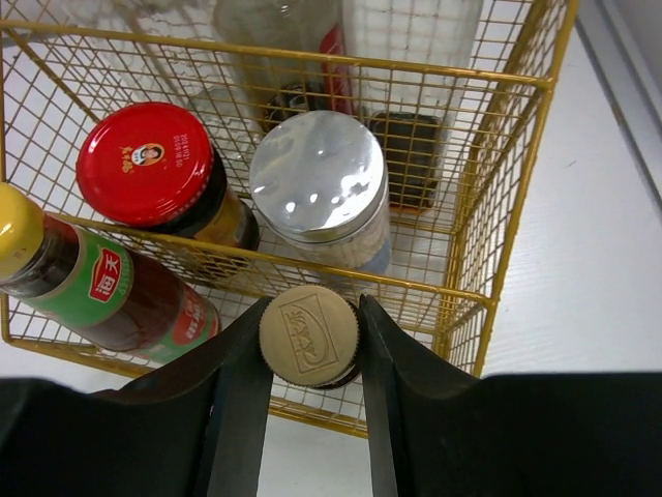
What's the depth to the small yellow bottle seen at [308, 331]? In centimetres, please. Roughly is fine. 11
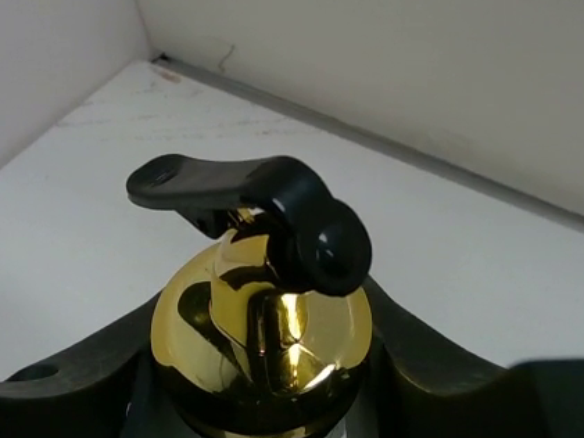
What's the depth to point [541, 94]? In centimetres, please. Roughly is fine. 42
